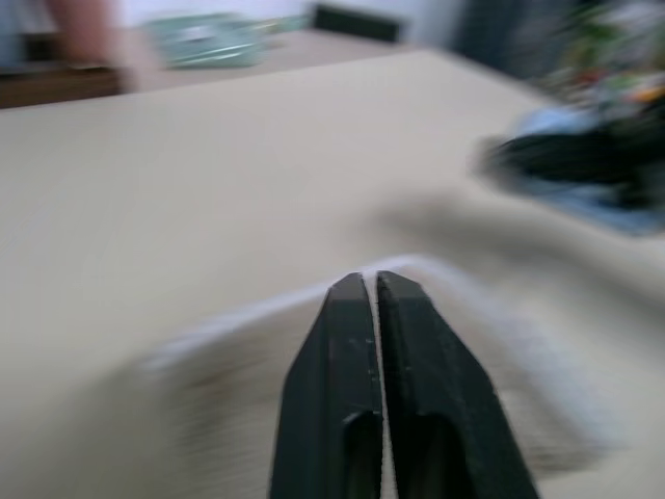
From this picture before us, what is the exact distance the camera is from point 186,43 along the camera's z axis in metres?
0.50

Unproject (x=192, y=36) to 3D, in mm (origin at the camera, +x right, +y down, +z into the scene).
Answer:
(-177, -273, 514)

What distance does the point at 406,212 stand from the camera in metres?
0.31

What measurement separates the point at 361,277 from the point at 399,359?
3.1cm

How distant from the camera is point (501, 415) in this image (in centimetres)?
6.0

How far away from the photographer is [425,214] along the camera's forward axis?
31.3cm

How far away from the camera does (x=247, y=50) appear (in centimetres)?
50.5

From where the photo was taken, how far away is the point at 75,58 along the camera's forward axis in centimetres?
37.5

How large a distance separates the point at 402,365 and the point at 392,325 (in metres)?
0.01

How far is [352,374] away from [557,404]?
190mm

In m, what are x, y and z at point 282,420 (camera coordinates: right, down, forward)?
(-0.007, 0.025, 0.060)

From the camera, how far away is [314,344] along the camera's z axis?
7.1 cm

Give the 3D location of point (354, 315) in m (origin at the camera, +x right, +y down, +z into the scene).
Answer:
(0.004, 0.012, 0.075)

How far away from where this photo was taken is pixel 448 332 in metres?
0.07

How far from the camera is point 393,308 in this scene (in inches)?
3.04
